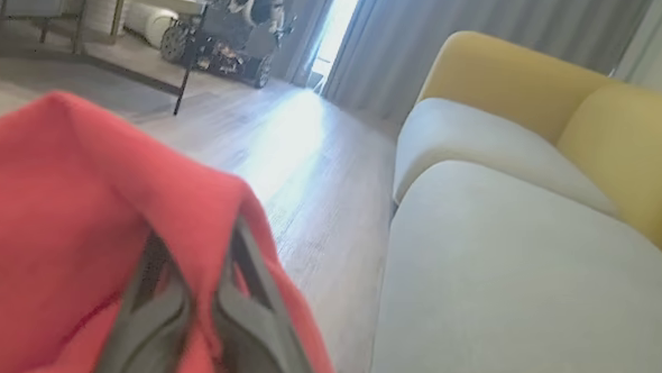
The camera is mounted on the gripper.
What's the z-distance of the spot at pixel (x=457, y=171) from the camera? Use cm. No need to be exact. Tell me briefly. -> From the lens, the spot at pixel (x=457, y=171) is about 144 cm away.
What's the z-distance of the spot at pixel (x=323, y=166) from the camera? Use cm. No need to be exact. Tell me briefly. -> From the lens, the spot at pixel (x=323, y=166) is about 229 cm away.
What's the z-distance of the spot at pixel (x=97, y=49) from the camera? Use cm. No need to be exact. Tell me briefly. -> From the lens, the spot at pixel (x=97, y=49) is about 269 cm away.
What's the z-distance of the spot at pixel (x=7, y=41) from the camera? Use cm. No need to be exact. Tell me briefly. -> From the lens, the spot at pixel (x=7, y=41) is about 218 cm away.
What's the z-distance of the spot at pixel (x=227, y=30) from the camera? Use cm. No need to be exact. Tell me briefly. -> From the lens, the spot at pixel (x=227, y=30) is about 319 cm away.
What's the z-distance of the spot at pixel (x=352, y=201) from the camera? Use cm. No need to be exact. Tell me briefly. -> From the lens, the spot at pixel (x=352, y=201) is about 204 cm away.
